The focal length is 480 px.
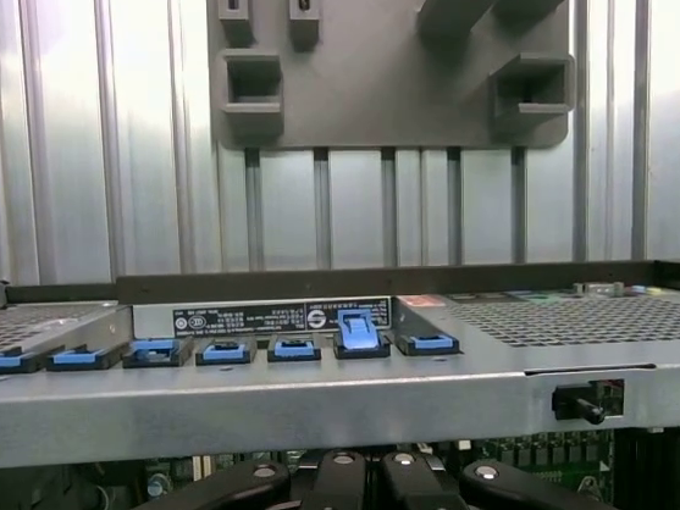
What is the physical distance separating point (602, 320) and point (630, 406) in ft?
0.241

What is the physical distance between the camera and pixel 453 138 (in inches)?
11.23

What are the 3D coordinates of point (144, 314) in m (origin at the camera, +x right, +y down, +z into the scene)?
(-0.107, 0.032, 0.261)

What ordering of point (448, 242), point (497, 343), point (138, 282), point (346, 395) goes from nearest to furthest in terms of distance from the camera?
1. point (346, 395)
2. point (497, 343)
3. point (138, 282)
4. point (448, 242)

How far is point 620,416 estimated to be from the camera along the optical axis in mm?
123

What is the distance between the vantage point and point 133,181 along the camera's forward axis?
0.900ft

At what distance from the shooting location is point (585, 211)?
11.69 inches

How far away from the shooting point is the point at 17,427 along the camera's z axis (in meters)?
0.110

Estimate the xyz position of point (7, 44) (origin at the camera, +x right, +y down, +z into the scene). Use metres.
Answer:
(-0.182, -0.116, 0.266)

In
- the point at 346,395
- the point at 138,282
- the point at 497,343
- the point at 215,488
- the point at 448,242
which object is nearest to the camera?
the point at 215,488

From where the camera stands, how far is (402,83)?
11.06 inches

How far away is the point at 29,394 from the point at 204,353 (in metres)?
0.043

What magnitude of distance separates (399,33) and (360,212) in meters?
0.105

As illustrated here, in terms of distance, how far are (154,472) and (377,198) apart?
0.200 m

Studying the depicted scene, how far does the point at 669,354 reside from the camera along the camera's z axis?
13.3cm

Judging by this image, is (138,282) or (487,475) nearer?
(487,475)

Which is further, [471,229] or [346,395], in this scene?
[471,229]

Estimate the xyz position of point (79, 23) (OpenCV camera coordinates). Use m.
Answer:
(-0.144, -0.128, 0.268)

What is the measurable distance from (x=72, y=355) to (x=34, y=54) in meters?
0.215

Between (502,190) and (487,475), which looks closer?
(487,475)

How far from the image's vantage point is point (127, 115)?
0.895ft

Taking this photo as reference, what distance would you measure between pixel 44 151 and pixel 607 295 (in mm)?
318

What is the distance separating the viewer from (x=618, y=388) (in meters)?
0.123
